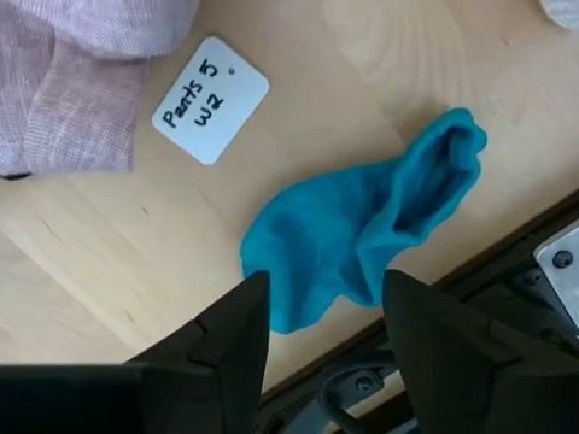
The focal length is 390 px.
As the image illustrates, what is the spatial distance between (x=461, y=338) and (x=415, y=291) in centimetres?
2.3

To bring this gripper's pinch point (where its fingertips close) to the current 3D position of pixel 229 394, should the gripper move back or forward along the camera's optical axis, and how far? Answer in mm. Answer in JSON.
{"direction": "back", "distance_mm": 47}

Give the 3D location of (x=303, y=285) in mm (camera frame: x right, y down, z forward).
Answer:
(7, 34, 194)

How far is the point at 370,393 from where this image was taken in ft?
0.67

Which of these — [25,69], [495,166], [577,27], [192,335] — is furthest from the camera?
[495,166]

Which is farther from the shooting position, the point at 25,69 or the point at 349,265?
the point at 349,265

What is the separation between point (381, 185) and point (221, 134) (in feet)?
0.26

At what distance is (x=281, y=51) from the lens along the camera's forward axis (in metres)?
0.17

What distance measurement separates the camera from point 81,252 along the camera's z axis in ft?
0.66

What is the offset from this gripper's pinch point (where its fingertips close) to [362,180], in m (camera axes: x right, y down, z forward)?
(0.024, -0.036, 0.074)

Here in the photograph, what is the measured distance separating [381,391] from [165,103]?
0.19 metres

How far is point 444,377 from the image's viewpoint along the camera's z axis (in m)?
0.07

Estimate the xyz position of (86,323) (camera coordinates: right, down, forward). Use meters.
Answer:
(-0.114, 0.060, 0.215)

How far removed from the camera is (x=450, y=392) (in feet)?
0.23

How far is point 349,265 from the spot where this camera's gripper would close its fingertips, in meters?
0.08

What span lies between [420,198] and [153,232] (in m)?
0.13

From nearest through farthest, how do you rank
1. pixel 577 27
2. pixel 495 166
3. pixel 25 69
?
1. pixel 25 69
2. pixel 577 27
3. pixel 495 166

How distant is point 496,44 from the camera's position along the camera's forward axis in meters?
0.18

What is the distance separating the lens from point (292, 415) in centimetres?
21.8

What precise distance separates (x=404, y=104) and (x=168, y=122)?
0.366 feet

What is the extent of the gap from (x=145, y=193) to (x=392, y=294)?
140mm

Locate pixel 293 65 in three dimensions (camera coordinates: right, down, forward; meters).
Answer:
(0.002, -0.069, 0.176)

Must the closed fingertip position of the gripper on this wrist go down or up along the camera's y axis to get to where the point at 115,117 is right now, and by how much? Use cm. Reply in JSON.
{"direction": "up", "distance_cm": 4.7}

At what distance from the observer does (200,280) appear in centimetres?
20.9

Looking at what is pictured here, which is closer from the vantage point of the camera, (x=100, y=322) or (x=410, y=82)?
(x=410, y=82)

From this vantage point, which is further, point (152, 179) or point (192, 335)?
point (152, 179)

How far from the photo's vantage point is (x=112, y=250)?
0.20 metres
